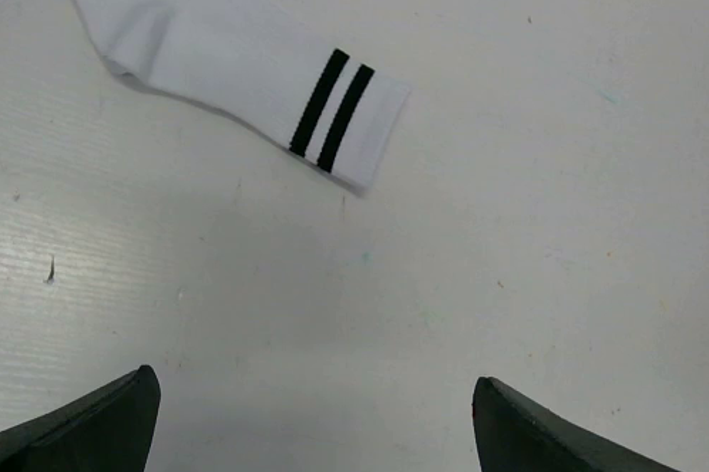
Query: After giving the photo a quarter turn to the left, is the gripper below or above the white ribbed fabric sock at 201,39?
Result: Above
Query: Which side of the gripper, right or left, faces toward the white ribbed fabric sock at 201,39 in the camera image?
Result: Left
